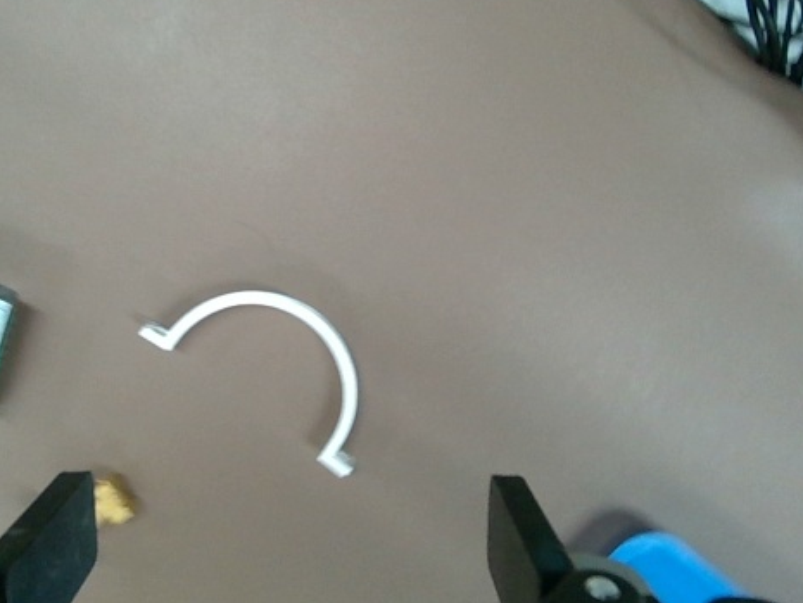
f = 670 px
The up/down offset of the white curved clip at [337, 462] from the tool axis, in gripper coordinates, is 131 millimetres down.
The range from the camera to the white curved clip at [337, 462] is 530 millimetres.
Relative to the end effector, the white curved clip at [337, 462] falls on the right.
